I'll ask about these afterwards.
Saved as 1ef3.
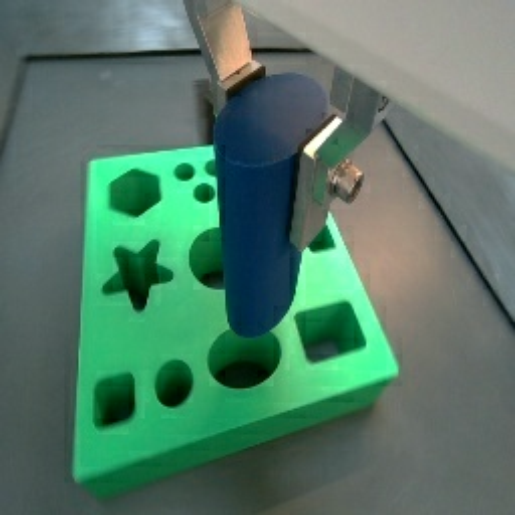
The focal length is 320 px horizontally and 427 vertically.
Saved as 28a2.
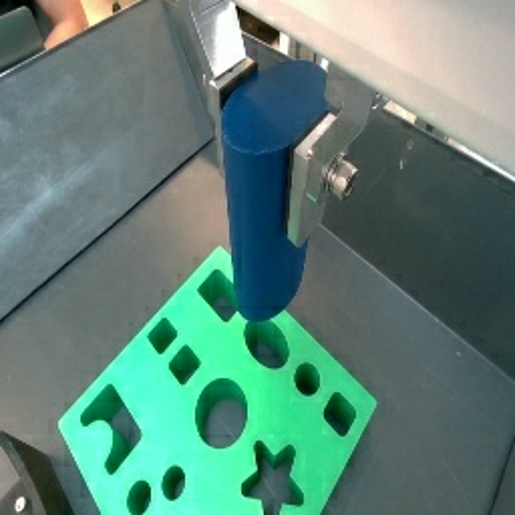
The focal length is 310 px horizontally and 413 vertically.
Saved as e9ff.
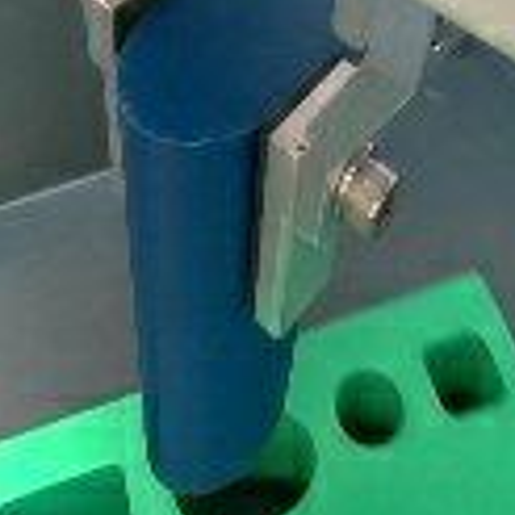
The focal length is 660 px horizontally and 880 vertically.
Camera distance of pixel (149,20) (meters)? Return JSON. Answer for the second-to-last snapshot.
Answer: {"estimate_m": 0.503}
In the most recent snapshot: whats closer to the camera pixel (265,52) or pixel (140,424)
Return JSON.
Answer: {"estimate": "pixel (265,52)"}
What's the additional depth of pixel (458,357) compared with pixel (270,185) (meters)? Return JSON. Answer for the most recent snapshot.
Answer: {"estimate_m": 0.169}
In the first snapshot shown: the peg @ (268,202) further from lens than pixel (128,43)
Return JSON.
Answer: {"estimate": false}
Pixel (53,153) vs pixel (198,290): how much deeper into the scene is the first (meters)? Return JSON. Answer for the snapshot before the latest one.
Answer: {"estimate_m": 0.060}
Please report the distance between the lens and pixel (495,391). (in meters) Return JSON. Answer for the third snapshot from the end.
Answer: {"estimate_m": 0.294}
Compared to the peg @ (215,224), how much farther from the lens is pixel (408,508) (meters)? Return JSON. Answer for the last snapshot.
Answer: {"estimate_m": 0.120}
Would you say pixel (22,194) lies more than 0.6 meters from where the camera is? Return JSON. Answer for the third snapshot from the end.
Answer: {"estimate": false}
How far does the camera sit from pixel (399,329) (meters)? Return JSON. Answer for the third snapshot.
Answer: {"estimate_m": 0.278}
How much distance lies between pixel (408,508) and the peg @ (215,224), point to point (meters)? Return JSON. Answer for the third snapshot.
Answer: {"estimate_m": 0.154}
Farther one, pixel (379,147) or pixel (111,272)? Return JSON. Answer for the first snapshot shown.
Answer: {"estimate": "pixel (379,147)"}
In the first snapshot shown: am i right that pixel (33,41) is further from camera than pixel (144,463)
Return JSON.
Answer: {"estimate": true}
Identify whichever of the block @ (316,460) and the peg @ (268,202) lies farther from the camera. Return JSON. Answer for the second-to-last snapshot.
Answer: {"estimate": "block"}
